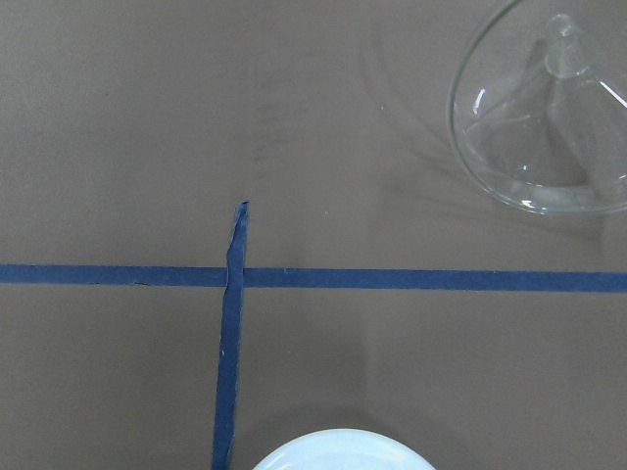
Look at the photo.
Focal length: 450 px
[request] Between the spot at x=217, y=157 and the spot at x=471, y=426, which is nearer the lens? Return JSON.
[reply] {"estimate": "spot at x=471, y=426"}
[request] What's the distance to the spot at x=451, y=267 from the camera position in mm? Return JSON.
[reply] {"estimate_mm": 224}
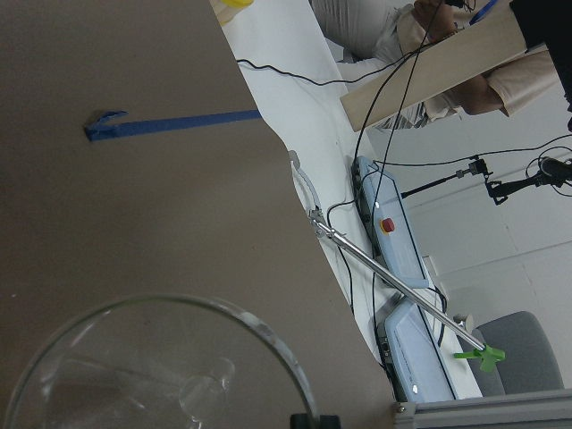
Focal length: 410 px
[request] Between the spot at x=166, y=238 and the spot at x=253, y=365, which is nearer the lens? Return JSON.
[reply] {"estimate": "spot at x=253, y=365"}
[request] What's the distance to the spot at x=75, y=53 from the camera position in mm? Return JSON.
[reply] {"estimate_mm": 278}
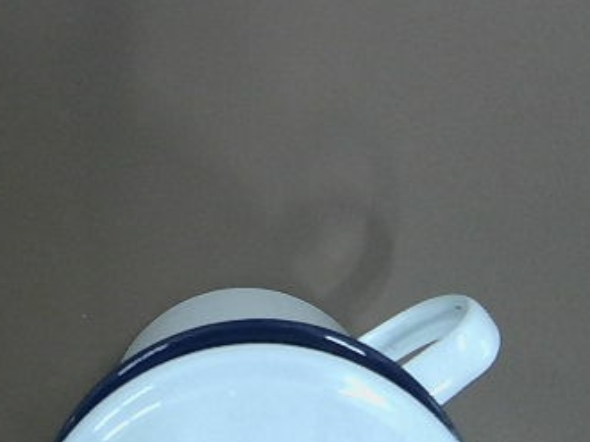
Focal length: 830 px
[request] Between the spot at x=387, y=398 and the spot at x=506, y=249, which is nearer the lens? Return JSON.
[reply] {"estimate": "spot at x=387, y=398"}
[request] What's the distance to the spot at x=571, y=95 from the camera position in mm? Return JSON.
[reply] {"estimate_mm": 305}
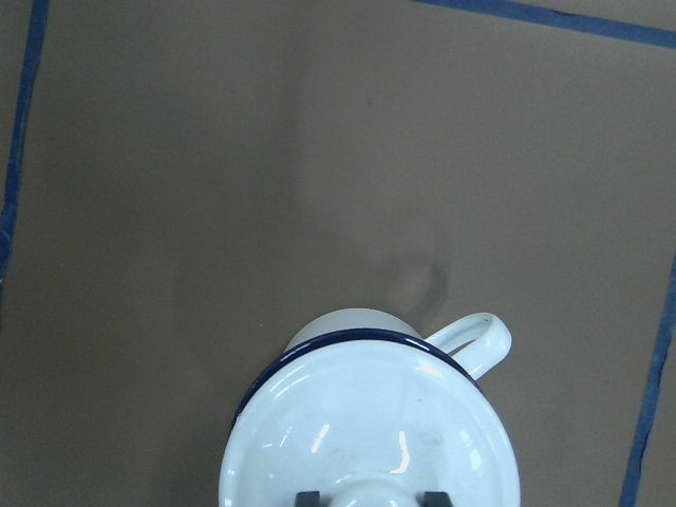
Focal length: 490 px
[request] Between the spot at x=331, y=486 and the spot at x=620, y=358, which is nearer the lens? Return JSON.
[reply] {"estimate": "spot at x=331, y=486"}
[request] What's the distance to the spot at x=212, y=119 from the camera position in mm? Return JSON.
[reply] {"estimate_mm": 288}
